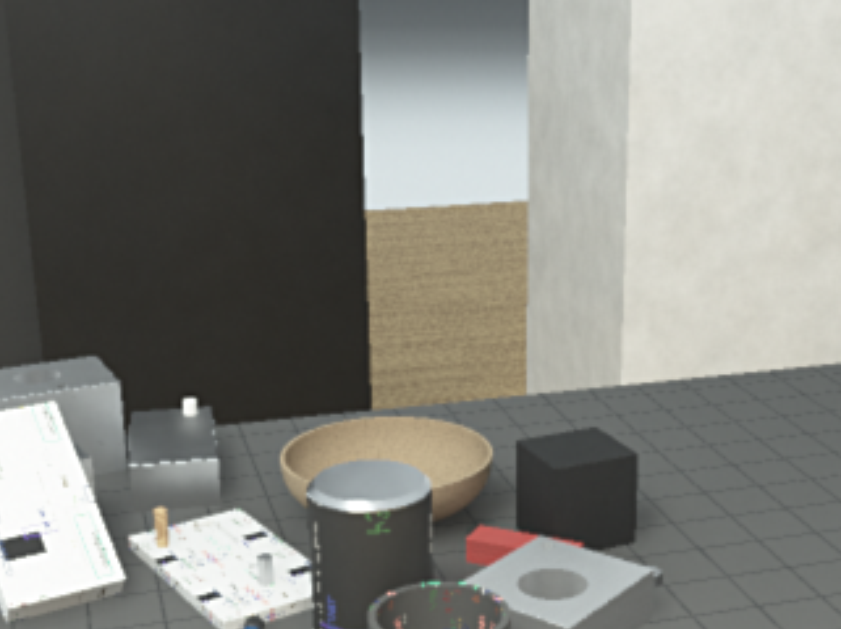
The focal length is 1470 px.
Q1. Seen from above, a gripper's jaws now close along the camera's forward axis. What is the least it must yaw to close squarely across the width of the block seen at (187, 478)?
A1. 80 degrees

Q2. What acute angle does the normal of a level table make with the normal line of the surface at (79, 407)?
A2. 90 degrees

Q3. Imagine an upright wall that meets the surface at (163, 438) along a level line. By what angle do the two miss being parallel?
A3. 90 degrees

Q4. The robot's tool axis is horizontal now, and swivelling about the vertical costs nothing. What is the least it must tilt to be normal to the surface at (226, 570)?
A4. 90 degrees

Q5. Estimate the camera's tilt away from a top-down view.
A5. 74 degrees

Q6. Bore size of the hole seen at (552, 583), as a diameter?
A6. 0.044 m

